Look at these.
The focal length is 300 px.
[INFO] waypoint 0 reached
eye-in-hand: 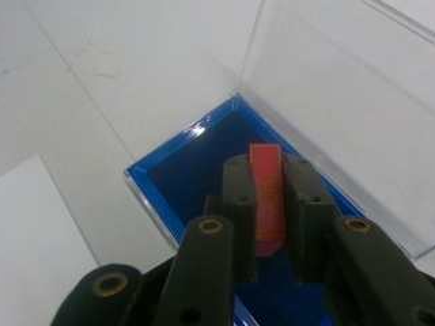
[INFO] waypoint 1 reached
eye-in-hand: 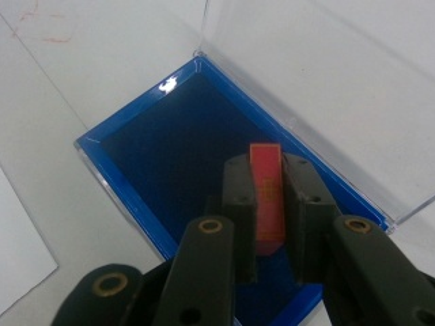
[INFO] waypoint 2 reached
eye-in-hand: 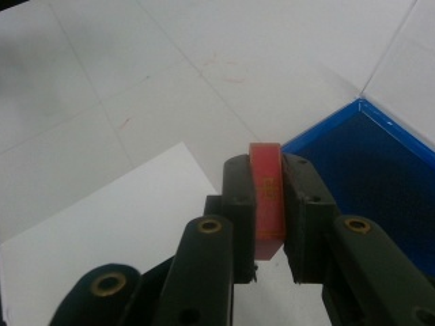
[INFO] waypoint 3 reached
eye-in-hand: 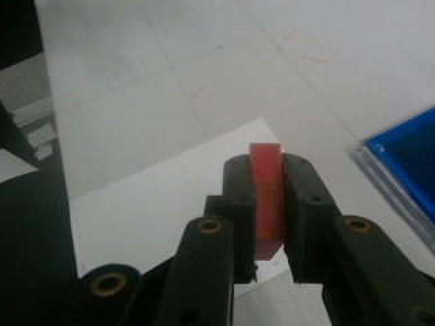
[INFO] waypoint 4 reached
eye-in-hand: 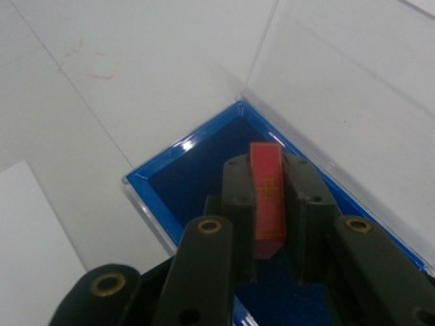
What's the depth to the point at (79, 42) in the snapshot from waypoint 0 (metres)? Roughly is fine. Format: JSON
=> {"estimate_m": 0.25}
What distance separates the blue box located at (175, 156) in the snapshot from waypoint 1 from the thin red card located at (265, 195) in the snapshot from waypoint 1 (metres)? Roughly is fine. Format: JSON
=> {"estimate_m": 0.06}
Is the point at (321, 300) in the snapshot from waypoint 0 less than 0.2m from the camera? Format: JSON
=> {"estimate": true}
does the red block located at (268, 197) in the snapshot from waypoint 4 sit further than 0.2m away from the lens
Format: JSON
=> {"estimate": false}
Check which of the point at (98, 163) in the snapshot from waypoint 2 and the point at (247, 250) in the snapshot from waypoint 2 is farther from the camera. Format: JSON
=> {"estimate": "point at (98, 163) in the snapshot from waypoint 2"}
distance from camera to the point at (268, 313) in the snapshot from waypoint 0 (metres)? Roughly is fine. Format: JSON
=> {"estimate_m": 0.13}
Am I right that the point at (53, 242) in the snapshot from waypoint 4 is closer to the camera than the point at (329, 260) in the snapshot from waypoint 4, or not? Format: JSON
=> {"estimate": false}
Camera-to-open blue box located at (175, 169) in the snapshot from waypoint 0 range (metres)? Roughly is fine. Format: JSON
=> {"estimate_m": 0.17}
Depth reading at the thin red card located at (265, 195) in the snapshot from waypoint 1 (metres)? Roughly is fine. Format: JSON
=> {"estimate_m": 0.09}
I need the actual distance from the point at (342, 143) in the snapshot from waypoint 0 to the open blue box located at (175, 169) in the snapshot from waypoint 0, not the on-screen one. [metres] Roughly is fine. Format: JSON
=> {"estimate_m": 0.11}
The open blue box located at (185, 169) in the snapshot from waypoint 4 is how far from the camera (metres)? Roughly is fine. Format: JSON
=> {"estimate_m": 0.16}
